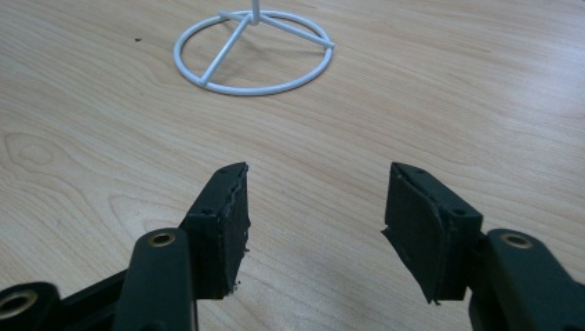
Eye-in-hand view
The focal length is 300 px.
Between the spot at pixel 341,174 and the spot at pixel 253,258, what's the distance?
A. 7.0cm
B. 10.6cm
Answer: A.
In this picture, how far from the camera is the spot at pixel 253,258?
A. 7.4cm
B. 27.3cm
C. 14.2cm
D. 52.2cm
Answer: C.
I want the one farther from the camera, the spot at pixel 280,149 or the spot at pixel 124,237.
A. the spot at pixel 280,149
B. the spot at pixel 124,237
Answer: A.
